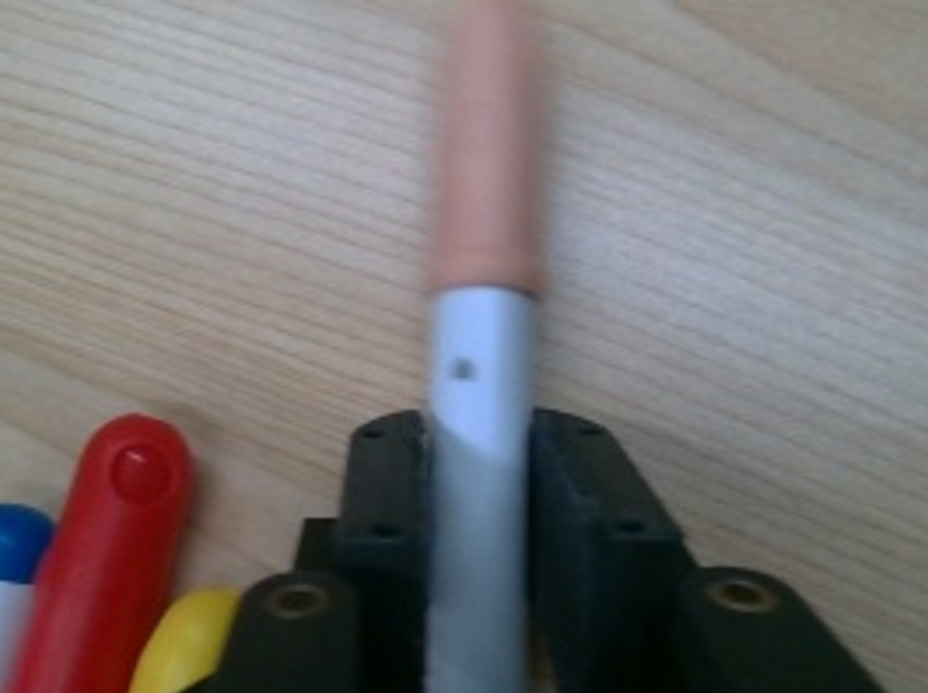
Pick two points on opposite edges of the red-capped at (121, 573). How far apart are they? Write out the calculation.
Physical size ≈ 1.8 cm
Opposite edges: (47, 553), (169, 587)
Size in the image = √((169 − 47)² + (587 − 553)²) = 127 px
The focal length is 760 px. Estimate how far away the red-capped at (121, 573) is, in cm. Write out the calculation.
Depth = focal length × physical size ÷ size in the image = 760 × 1.8 ÷ 127 = 10.8 cm
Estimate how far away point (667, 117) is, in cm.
11.9
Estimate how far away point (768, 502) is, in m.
0.109
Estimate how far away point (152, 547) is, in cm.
10.8
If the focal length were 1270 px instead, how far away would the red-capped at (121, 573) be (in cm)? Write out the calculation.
Depth = focal length × physical size ÷ size in the image = 1270 × 1.8 ÷ 127 = 18.0 cm
